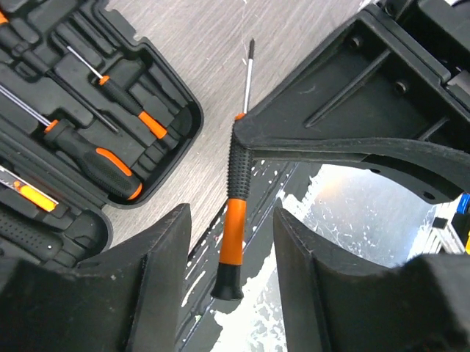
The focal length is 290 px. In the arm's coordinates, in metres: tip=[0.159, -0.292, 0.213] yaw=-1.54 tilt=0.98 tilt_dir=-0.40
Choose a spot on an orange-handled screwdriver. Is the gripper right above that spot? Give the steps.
Orange-handled screwdriver: pixel (228, 290)
Spot straight below the gripper: (230, 209)
Offset right in the picture ≈ -0.009 m
Offset up in the picture ≈ -0.035 m
Picture right, in the arm's axes = (cos(yaw), sin(yaw)) = (cos(-1.54), sin(-1.54)) = (0.031, -1.000)
Picture up, in the arm's axes = (-sin(yaw), cos(yaw)) = (1.000, 0.031)
Move = offset right × picture right + offset up × picture up = -0.009 × (0.031, -1.000) + (-0.035) × (1.000, 0.031) = (-0.035, 0.008) m
New position = tip + move = (0.159, -0.292) + (-0.035, 0.008) = (0.124, -0.284) m
Distance to move = √((-0.035)² + 0.008²) = 0.036 m
Lined up (within 0.02 m)? 0.036 ≥ 0.02, so no
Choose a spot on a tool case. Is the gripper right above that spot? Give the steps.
Tool case: pixel (64, 236)
Spot straight below the gripper: (230, 209)
Offset right in the picture ≈ -0.070 m
Offset up in the picture ≈ -0.045 m
Picture right, in the arm's axes = (cos(yaw), sin(yaw)) = (cos(-1.54), sin(-1.54)) = (0.031, -1.000)
Picture up, in the arm's axes = (-sin(yaw), cos(yaw)) = (1.000, 0.031)
Move = offset right × picture right + offset up × picture up = -0.070 × (0.031, -1.000) + (-0.045) × (1.000, 0.031) = (-0.047, 0.069) m
New position = tip + move = (0.159, -0.292) + (-0.047, 0.069) = (0.112, -0.223) m
Distance to move = √((-0.047)² + 0.069²) = 0.083 m
Lined up (within 0.02 m)? 0.083 ≥ 0.02, so no
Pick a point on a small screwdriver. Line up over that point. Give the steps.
Small screwdriver: pixel (121, 97)
Spot straight below the gripper: (230, 209)
Offset right in the picture ≈ -0.023 m
Offset up in the picture ≈ 0.090 m
Picture right, in the arm's axes = (cos(yaw), sin(yaw)) = (cos(-1.54), sin(-1.54)) = (0.031, -1.000)
Picture up, in the arm's axes = (-sin(yaw), cos(yaw)) = (1.000, 0.031)
Move = offset right × picture right + offset up × picture up = -0.023 × (0.031, -1.000) + 0.090 × (1.000, 0.031) = (0.089, 0.026) m
New position = tip + move = (0.159, -0.292) + (0.089, 0.026) = (0.248, -0.266) m
Distance to move = √(0.089² + 0.026²) = 0.093 m
Lined up before the move (within 0.02 m)? 0.093 ≥ 0.02, so no
